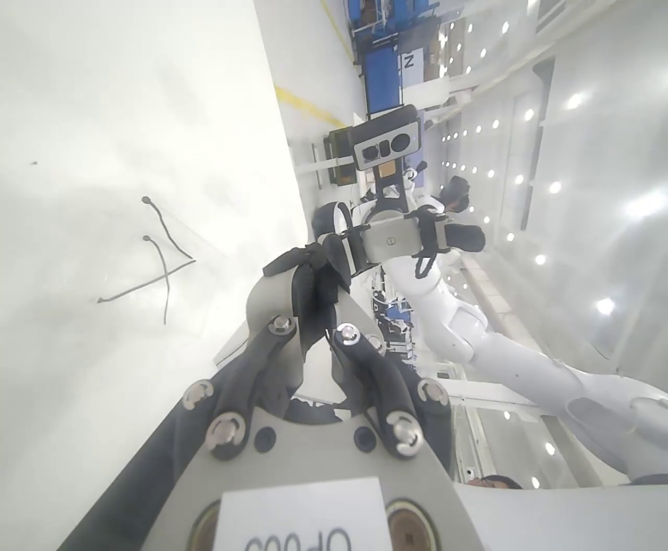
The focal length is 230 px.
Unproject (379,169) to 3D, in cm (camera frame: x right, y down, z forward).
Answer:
(6.5, -11.8, 26.2)

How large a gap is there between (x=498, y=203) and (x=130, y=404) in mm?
7156

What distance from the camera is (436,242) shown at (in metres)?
0.213

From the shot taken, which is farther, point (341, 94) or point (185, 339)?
point (341, 94)

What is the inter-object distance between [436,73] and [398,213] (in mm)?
6415

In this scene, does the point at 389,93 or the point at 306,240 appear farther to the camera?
the point at 389,93

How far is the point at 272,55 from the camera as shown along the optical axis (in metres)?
1.747

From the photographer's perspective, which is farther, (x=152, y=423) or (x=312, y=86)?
(x=312, y=86)

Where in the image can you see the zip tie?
(166,271)

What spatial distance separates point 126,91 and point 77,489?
1.061 feet

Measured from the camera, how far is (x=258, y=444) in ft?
0.197

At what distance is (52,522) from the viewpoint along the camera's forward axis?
0.509 ft

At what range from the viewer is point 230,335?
12.72 inches

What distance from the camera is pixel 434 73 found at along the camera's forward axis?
15.575 ft

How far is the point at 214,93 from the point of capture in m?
0.312

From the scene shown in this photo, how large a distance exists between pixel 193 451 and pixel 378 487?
0.047 metres

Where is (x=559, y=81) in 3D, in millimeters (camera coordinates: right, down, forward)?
(4056, -3286, 3969)

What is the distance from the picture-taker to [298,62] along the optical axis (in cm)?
218.4
